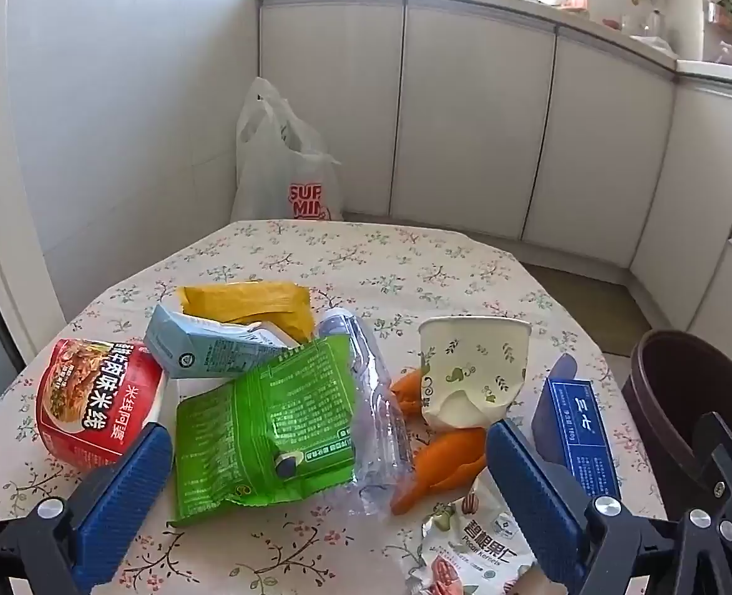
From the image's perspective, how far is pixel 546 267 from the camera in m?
1.124

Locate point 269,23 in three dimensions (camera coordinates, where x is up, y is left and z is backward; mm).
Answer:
(769, 245, -847)

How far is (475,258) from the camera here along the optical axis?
0.551 meters

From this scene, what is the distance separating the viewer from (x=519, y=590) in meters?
0.175

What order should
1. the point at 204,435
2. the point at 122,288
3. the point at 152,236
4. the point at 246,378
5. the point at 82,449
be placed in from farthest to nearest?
the point at 152,236 → the point at 122,288 → the point at 246,378 → the point at 204,435 → the point at 82,449

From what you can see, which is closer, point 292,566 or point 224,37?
point 292,566

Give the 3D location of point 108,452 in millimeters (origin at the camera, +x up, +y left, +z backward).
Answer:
(-88, 146, -170)

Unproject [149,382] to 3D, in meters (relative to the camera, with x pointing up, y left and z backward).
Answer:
(-0.053, 0.137, -0.213)

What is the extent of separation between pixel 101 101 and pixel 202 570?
0.639m

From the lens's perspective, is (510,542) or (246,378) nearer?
(510,542)

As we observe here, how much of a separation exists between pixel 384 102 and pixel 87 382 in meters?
0.971

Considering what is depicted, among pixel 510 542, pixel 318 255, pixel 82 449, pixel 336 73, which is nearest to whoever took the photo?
pixel 82 449

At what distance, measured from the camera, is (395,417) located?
22.8cm

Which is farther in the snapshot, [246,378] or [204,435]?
[246,378]

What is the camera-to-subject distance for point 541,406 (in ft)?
0.887

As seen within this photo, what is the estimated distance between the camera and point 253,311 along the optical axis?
0.337 m

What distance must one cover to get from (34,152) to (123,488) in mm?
530

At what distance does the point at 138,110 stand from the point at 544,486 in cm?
74.2

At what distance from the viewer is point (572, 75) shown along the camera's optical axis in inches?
31.32

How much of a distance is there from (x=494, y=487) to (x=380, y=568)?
3.75 inches

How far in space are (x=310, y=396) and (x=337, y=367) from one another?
2.5 centimetres

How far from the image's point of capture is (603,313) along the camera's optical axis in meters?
0.952

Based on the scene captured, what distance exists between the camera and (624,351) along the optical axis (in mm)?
816
